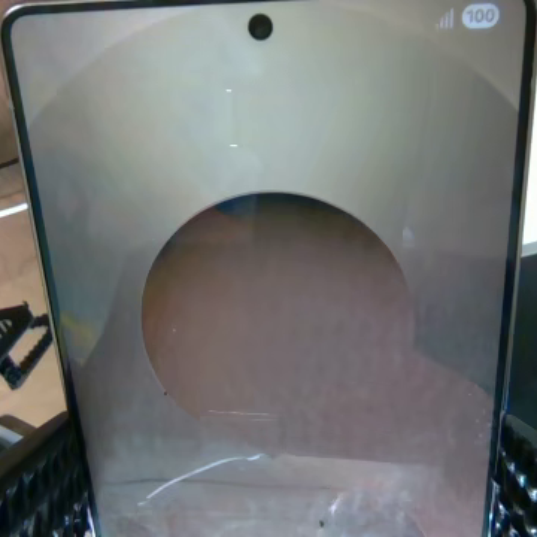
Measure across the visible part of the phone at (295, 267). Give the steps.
True span ≈ 7.7 cm
Opposite edges: (42, 267), (515, 267)
Apparent span = 515 - 42 = 473 px
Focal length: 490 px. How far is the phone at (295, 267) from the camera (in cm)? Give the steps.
Distance from the camera = focal length × true span / apparent span = 490 × 7.7 / 473 = 8.0 cm
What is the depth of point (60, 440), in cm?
8.7
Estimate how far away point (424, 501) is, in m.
0.091
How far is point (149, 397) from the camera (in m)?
0.086
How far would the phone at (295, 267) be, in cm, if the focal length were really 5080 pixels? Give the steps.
Distance from the camera = focal length × true span / apparent span = 5080 × 7.7 / 473 = 82.7 cm
